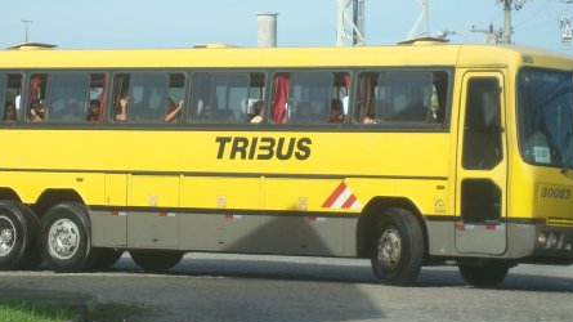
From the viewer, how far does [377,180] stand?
19.9 m

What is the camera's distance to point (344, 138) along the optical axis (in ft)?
66.1

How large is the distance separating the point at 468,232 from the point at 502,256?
540 millimetres

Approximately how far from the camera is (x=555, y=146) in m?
19.2

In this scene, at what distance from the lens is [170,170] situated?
21068 mm

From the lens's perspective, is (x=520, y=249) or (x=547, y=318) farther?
(x=520, y=249)

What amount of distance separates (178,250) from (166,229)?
34 cm

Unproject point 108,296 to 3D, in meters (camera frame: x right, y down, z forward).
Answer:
(-2.02, 1.55, 17.29)

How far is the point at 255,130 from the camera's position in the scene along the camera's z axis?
20.7 metres

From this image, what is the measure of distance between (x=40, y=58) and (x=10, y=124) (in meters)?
1.07

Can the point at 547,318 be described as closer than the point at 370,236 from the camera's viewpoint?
Yes

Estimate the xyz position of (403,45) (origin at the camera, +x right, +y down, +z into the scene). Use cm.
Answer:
(155, -153, 2023)

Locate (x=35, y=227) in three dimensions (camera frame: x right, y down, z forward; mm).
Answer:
(-3645, 963, 22004)

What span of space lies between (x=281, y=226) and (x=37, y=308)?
667 centimetres

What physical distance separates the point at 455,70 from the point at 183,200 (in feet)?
13.8

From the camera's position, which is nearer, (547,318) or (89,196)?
(547,318)

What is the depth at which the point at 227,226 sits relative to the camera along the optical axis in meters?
20.7

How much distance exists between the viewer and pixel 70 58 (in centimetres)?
2217

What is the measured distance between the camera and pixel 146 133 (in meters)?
21.3

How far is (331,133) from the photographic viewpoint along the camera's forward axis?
66.4 ft

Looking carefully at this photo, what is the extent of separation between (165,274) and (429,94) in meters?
4.77
